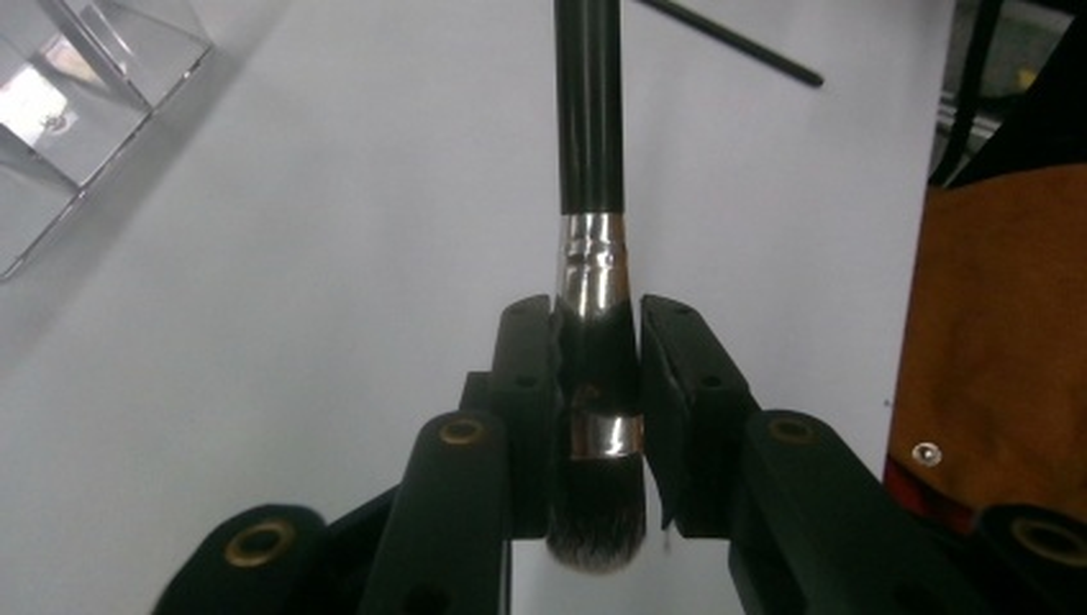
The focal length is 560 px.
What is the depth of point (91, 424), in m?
0.18
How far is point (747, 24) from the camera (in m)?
0.27
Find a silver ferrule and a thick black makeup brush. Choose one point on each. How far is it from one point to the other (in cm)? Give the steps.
Silver ferrule: at (593, 278), depth ≈ 8.3 cm
Thick black makeup brush: at (598, 493), depth ≈ 8.7 cm
Difference in the image plane ≈ 3.4 cm
Depth difference = 8.7 - 8.3 = 0.4 cm
Distance = sqrt(difference in the image plane^2 + depth difference^2) = sqrt(3.4^2 + 0.4^2) = 3.4 cm
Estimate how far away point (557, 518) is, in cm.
8.9
